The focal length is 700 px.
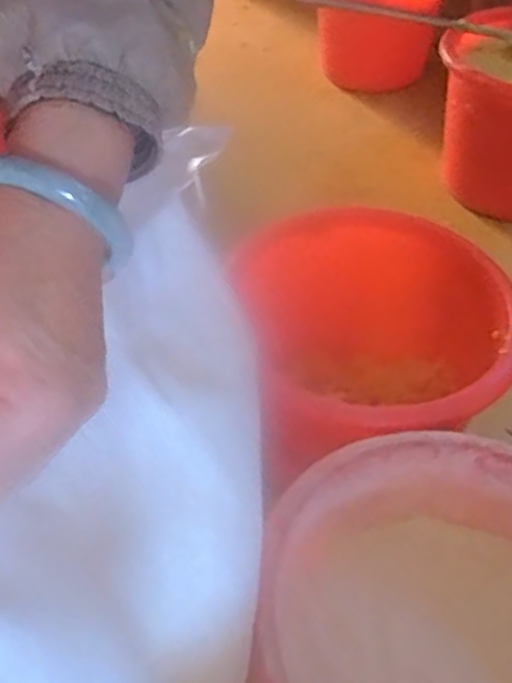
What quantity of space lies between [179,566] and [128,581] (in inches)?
1.43

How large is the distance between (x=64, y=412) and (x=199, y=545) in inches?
7.87

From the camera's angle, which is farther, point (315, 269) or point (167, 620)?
point (315, 269)

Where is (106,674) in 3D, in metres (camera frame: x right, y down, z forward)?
(-0.071, 0.153, 0.345)

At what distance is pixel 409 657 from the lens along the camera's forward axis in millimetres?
702

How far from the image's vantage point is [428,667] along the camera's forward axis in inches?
27.42

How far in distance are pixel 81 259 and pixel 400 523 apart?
24.42 inches

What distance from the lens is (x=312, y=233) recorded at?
93.4 cm

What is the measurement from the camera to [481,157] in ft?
4.766

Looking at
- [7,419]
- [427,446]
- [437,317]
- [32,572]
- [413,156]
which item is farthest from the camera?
[413,156]

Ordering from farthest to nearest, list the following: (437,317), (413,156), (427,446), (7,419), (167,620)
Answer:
(413,156), (437,317), (427,446), (167,620), (7,419)

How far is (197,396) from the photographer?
400 millimetres

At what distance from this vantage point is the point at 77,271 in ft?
0.728

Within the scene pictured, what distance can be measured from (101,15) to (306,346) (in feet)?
2.536

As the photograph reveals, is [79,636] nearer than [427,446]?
Yes

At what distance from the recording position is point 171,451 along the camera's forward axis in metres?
0.383

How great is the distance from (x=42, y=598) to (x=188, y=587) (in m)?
0.101

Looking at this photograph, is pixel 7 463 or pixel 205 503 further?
pixel 205 503

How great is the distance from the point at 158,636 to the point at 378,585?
0.412 m

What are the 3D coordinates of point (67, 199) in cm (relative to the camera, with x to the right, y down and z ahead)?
(-6.0, -4.5, 21.6)

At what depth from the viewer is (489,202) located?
1492 millimetres

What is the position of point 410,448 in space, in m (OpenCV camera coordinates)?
(0.140, 0.095, 0.691)

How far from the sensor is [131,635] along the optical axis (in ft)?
1.179
